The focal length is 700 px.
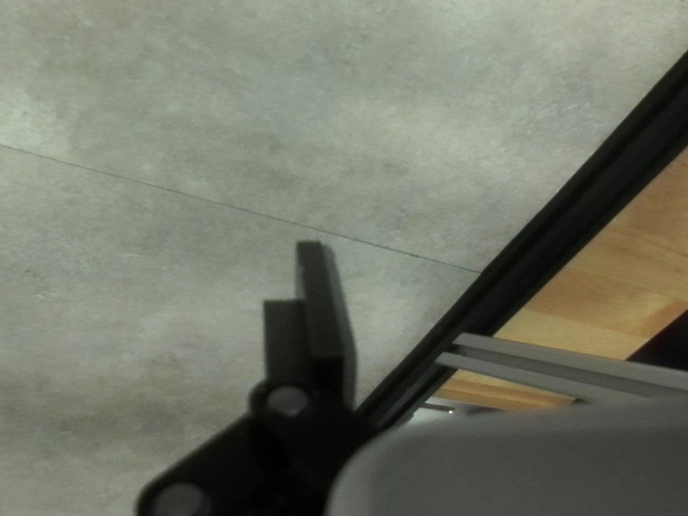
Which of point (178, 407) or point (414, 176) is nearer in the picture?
point (414, 176)

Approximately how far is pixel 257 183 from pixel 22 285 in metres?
0.126

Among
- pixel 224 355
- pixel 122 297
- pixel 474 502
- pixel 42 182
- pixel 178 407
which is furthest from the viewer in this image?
pixel 178 407

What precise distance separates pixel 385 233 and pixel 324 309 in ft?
0.742

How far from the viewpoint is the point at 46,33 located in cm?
24.2

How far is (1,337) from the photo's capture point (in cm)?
35.0

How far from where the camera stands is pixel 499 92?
300mm

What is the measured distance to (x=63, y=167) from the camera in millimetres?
283

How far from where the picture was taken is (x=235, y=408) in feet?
1.427

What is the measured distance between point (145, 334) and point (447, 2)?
22.3 cm

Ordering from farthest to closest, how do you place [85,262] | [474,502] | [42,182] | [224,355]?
[224,355] → [85,262] → [42,182] → [474,502]

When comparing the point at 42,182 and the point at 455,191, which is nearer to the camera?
the point at 42,182

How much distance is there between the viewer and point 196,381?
40.6 centimetres

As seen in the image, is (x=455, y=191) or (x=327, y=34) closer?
(x=327, y=34)

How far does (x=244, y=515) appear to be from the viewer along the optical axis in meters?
0.100

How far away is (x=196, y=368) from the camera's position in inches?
15.69

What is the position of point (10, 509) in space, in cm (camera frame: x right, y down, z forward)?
(-23.4, 17.7, 47.6)

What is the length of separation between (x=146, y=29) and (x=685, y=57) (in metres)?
0.218

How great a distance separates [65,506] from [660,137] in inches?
17.26

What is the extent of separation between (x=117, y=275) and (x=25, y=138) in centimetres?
8.7

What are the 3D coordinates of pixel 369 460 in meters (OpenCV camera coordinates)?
(0.003, 0.023, 0.081)

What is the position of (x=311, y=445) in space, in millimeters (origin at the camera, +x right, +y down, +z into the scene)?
(-5, 26, 100)

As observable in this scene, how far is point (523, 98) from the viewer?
0.305 meters
